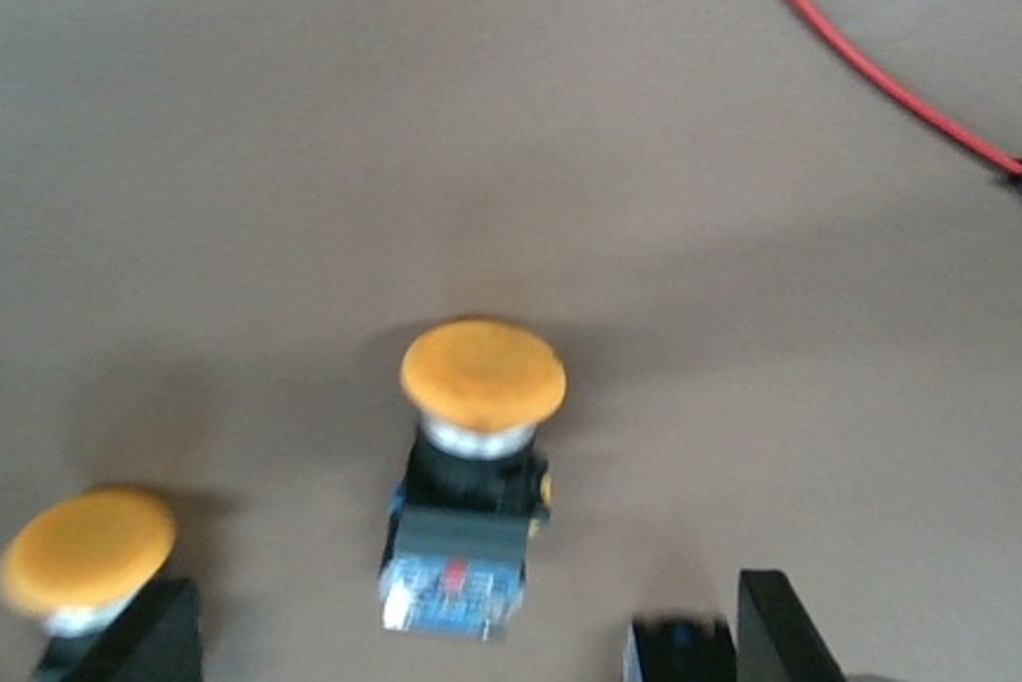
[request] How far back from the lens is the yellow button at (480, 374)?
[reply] 21.3 cm
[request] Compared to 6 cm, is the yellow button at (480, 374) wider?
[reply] No
